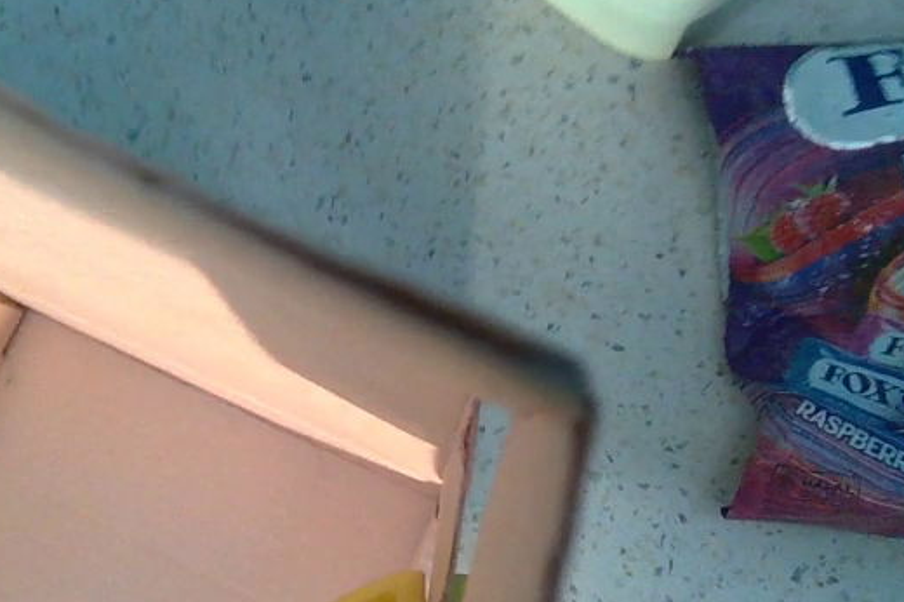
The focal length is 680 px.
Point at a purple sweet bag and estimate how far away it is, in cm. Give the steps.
Position in the image: (849, 143)
Endpoints: (833, 47), (833, 526)
Apparent span = 526 − 47 = 479 px
True span ≈ 12.9 cm
Distance from the camera = focal length × true span / apparent span = 680 × 12.9 / 479 = 18.3 cm
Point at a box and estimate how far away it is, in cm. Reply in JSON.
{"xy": [162, 428], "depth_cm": 20.6}
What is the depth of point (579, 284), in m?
0.211
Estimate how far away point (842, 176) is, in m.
0.177
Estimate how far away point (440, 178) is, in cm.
22.2
